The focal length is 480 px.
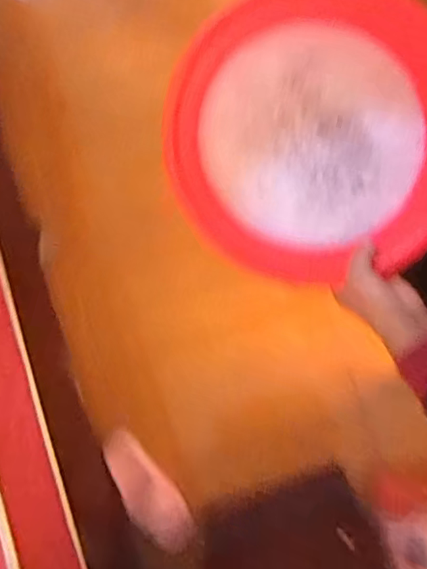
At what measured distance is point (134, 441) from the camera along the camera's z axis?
53.92 inches

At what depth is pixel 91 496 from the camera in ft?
4.112

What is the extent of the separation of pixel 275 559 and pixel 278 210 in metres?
0.884

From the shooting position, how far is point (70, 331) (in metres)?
1.408

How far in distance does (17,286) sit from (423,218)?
1.112 meters

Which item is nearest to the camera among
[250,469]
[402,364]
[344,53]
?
[402,364]

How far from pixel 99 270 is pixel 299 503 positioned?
0.778 metres

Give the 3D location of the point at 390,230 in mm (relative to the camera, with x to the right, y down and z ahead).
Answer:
(216, -74, 586)

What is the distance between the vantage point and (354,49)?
54.9 centimetres

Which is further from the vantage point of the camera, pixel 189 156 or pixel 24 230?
pixel 24 230

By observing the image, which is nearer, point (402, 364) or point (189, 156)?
point (402, 364)

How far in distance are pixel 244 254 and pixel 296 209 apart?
8.7 cm

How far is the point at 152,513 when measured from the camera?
129.2 centimetres

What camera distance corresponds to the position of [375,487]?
1317 mm

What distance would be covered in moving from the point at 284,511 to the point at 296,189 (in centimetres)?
92.0

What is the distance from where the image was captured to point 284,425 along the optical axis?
4.624ft

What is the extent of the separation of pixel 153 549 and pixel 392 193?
3.194 ft

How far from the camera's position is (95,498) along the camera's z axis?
1.256 meters

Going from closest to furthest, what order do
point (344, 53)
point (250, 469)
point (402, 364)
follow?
point (402, 364), point (344, 53), point (250, 469)

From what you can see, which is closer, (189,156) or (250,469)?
(189,156)

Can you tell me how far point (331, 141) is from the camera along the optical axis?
0.581 m

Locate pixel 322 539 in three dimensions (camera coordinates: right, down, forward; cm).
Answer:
(24.0, 50.8, 126.0)

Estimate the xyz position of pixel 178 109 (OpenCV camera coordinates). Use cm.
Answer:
(-4.0, -21.0, 53.0)
